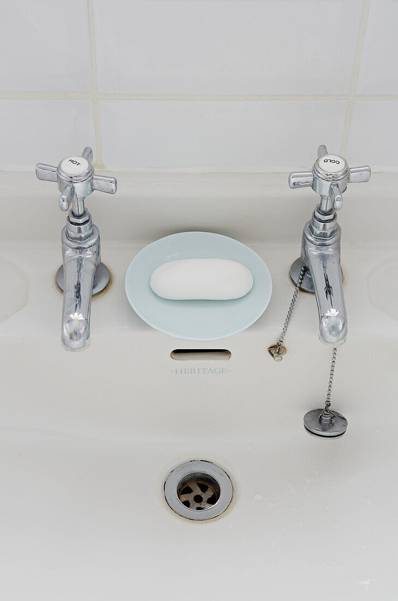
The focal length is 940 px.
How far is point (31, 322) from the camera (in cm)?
80.2
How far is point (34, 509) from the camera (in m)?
0.781
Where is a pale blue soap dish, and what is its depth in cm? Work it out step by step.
Pixel: (195, 310)
Edge pixels: (125, 281), (269, 295)
Apparent span = √((269 − 125)² + (295 − 281)²) = 145 px
Real span ≈ 12.4 cm
Depth = focal length × real span ÷ apparent span = 940 × 12.4 ÷ 145 = 80.4 cm
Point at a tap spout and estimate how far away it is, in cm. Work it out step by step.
Pixel: (78, 289)
Edge pixels: (73, 350), (92, 225)
Apparent span = √((92 − 73)² + (350 − 225)²) = 126 px
Real span ≈ 10.2 cm
Depth = focal length × real span ÷ apparent span = 940 × 10.2 ÷ 126 = 76.1 cm
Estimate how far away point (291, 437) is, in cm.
85.2
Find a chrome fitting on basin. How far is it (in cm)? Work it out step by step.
Pixel: (77, 244)
Edge pixels: (81, 348), (84, 148)
Apparent span = √((84 − 81)² + (348 − 148)²) = 200 px
Real span ≈ 16.1 cm
Depth = focal length × real span ÷ apparent span = 940 × 16.1 ÷ 200 = 75.7 cm
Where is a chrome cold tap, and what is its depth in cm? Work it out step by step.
Pixel: (326, 240)
Edge pixels: (325, 146), (325, 341)
Apparent span = 341 − 146 = 195 px
Real span ≈ 15.9 cm
Depth = focal length × real span ÷ apparent span = 940 × 15.9 ÷ 195 = 76.6 cm
